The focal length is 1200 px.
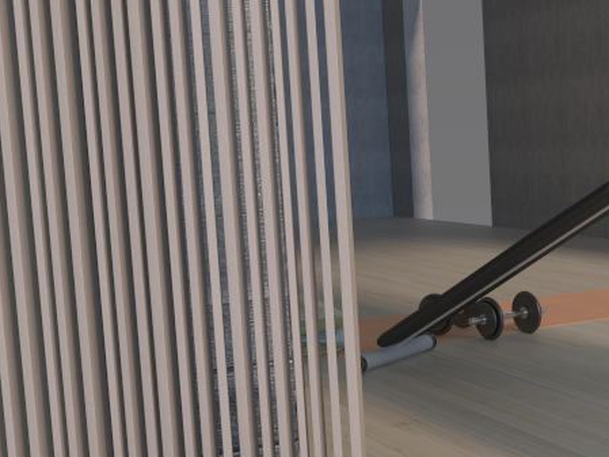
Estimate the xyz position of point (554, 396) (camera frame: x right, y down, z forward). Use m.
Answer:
(0.79, 0.53, 3.79)

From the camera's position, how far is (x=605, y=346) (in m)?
4.54

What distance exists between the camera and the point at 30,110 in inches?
64.5

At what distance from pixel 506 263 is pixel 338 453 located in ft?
7.38

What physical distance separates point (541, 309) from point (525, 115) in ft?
14.6

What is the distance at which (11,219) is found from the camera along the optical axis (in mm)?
1642

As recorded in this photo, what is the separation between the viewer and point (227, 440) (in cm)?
177

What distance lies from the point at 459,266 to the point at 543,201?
201 cm

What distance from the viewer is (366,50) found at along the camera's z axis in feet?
37.3

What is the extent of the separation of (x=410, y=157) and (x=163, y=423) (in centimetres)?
948

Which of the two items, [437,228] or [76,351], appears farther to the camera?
[437,228]

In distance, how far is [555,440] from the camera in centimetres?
328

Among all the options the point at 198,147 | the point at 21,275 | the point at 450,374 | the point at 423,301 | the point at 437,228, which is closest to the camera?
the point at 21,275

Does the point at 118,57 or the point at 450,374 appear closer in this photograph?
the point at 118,57

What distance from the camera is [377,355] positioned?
172 inches

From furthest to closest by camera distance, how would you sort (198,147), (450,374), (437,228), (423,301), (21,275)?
(437,228) > (423,301) > (450,374) > (198,147) > (21,275)

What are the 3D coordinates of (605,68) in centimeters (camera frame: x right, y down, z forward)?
(203, -108, 817)

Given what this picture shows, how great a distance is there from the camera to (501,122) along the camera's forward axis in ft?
31.2

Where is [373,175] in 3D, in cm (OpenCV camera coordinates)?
(66, -50, 1145)

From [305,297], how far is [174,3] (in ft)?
1.54

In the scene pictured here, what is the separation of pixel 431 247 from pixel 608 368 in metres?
4.31

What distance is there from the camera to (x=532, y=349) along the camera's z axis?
458 cm

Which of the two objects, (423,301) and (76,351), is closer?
(76,351)
